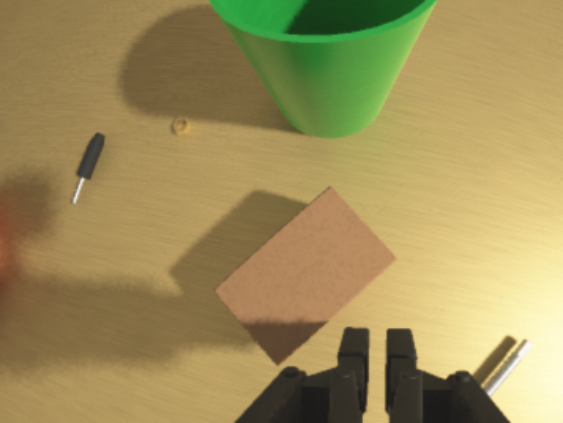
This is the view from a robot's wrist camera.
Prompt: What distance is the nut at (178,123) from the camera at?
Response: 23.1 cm.

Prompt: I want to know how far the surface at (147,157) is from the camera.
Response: 23.3 cm.

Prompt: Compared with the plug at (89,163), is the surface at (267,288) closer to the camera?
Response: Yes.

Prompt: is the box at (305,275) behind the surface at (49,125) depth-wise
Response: No.

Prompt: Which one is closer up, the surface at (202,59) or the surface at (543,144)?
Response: The surface at (543,144).

